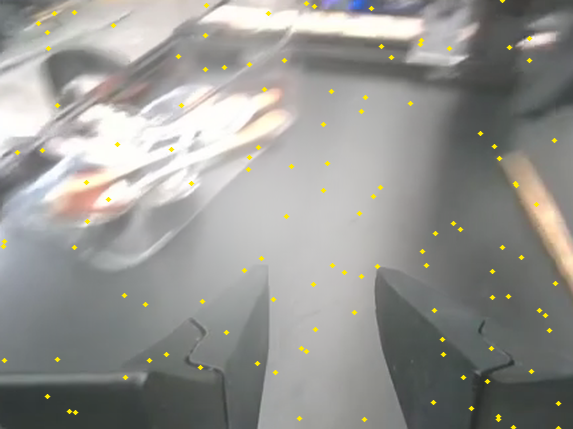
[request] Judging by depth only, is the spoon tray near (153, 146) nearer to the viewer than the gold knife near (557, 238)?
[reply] nope
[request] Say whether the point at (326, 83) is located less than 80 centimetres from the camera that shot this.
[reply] yep
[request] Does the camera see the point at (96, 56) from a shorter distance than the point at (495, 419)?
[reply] nope
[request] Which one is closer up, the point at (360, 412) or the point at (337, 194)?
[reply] the point at (360, 412)
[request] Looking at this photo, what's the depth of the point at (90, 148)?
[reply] approximately 33.8 centimetres
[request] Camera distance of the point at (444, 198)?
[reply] approximately 30.6 centimetres
